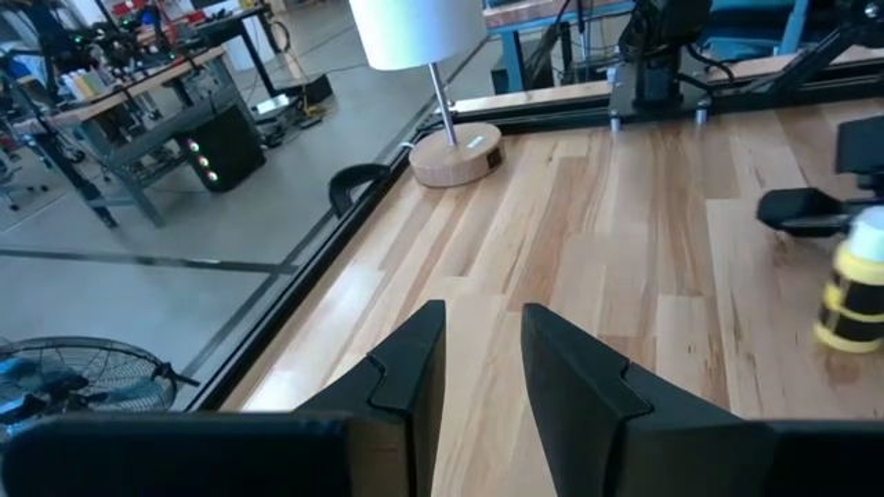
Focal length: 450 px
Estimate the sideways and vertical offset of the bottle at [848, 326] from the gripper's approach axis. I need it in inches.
right by 9.9 inches, then down by 3.5 inches
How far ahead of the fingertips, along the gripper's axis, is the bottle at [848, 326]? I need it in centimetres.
15.7 centimetres
